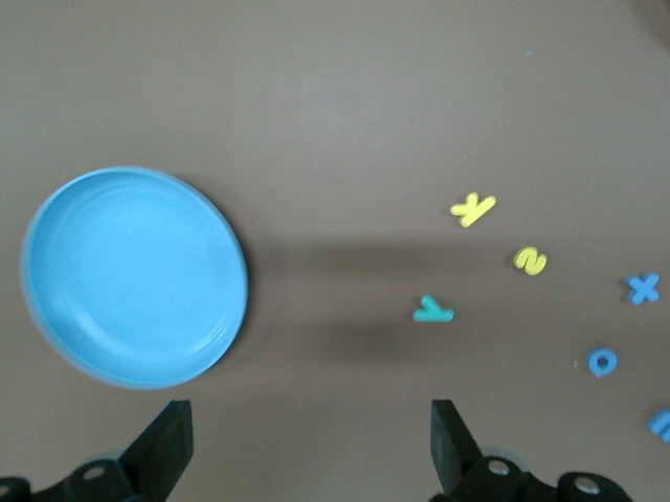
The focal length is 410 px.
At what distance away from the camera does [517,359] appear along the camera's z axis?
37.4cm

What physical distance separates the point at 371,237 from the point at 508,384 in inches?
7.50

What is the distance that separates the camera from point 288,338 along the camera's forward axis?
1.246ft

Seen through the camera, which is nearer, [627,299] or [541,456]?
[627,299]

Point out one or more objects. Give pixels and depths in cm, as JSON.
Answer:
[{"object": "blue plate", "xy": [134, 276], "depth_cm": 36.8}]

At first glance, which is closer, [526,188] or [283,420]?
[526,188]

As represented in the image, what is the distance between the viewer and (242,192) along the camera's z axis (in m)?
0.356

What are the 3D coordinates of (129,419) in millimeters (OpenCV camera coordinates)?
(-210, 165, 404)

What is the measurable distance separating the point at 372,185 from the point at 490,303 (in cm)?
15.1

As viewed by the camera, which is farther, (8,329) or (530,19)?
(8,329)

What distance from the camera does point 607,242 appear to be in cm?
35.0

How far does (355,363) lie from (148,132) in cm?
27.8

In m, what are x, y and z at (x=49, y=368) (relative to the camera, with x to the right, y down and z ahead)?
(-0.285, 0.112, 0.397)

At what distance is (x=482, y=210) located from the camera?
1.129 feet

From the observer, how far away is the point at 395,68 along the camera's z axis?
1.084 feet

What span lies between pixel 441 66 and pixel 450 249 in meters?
0.152

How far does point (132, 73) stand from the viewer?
1.116ft

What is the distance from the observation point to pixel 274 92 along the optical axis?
0.338 metres
